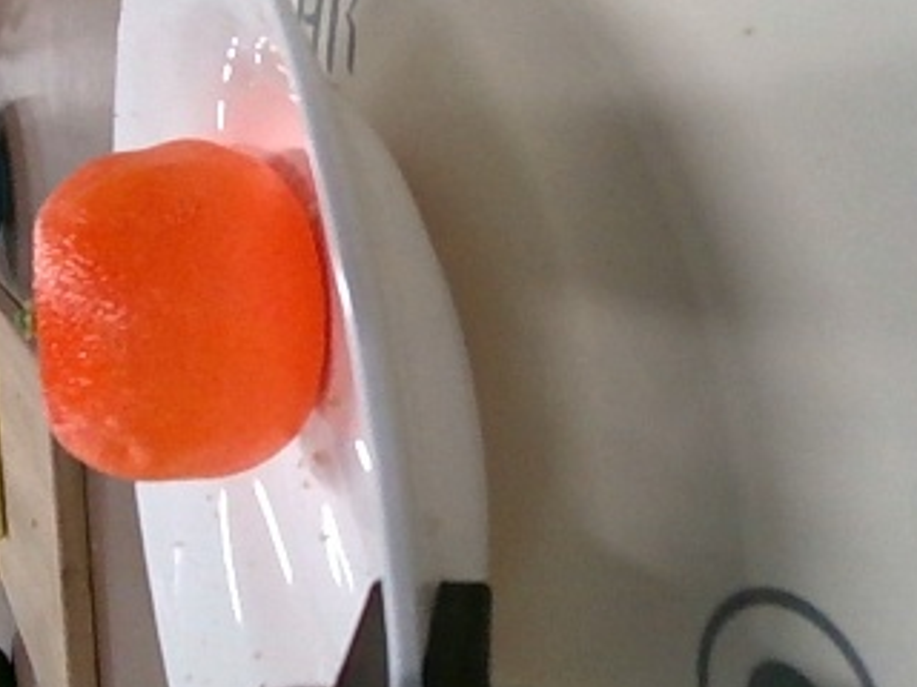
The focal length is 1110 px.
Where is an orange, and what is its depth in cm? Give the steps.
Location: (176, 250)
Edges: (179, 141), (179, 476)
Size in pixels = 476 - 141 = 335 px
Physical size: about 6.4 cm
Depth = focal length * physical size / size in pixels = 1110 * 6.4 / 335 = 21.2 cm
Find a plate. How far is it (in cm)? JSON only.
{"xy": [265, 556], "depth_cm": 26.5}
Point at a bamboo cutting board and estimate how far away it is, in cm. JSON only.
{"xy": [44, 556], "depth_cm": 63.8}
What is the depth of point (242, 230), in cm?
20.7
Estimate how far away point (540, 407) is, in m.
0.18
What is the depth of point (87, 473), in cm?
58.7
